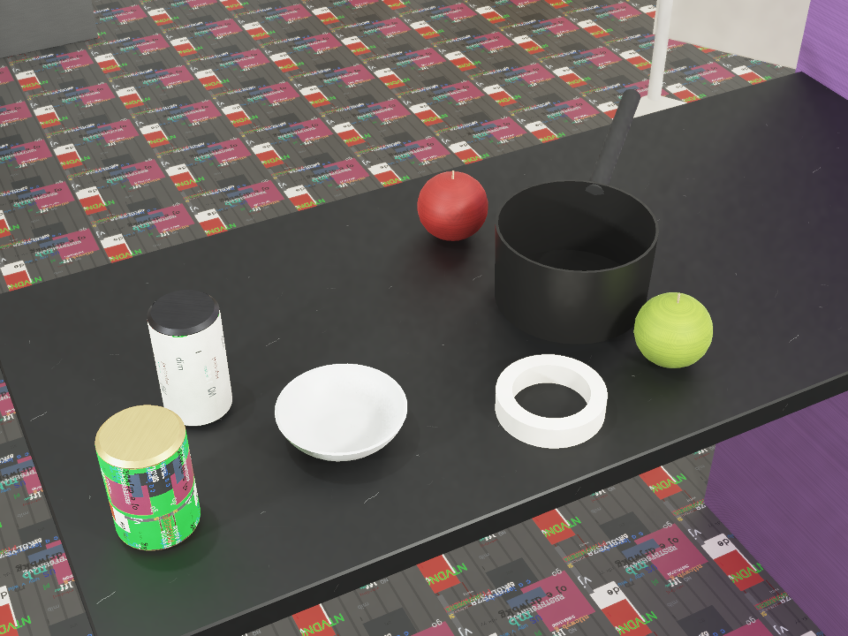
* **the bowl near (341, 412) depth:** 1161mm.
* **the can near (191, 356) z distance from camera:** 1091mm.
* **closer to viewer the point at (813, 561) vs the point at (21, 118):** The point at (813, 561).
* **the point at (569, 317) range from camera:** 1221mm.
* **farther from viewpoint the point at (603, 386) vs the point at (138, 521):** The point at (603, 386).
* **depth at the point at (642, 455):** 1122mm.
